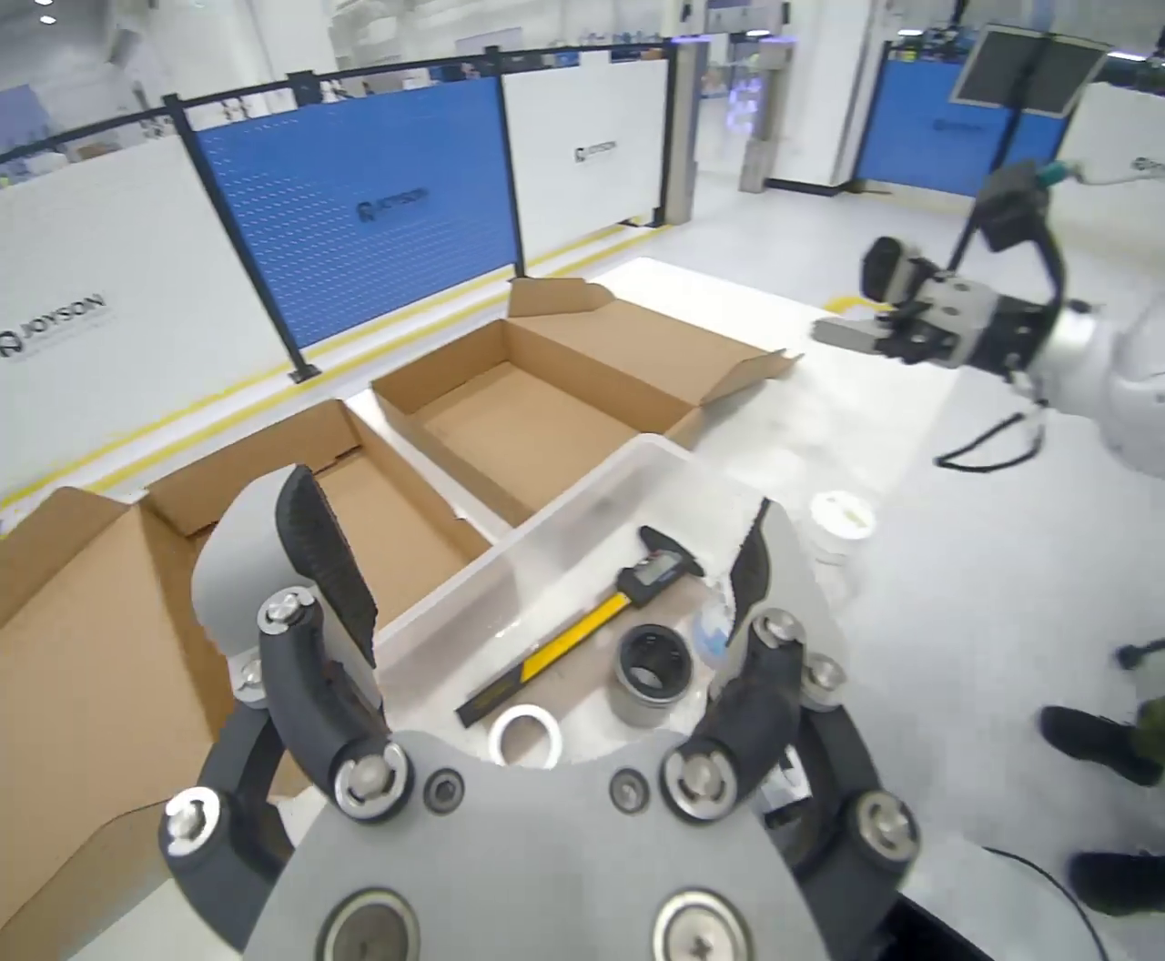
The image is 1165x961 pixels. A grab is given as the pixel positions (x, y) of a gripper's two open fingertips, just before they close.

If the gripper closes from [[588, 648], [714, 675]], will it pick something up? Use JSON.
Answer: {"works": true}

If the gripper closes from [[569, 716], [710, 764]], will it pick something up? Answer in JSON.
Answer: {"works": false, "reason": "slips"}

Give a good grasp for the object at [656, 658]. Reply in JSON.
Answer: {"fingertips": [[601, 656], [700, 701]]}

